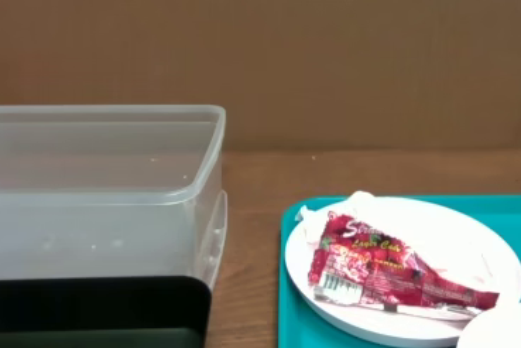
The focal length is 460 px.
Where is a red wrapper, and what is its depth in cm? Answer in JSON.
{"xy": [369, 273], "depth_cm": 33.6}
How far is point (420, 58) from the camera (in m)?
0.559
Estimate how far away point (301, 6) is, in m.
0.526
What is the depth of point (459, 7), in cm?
53.0
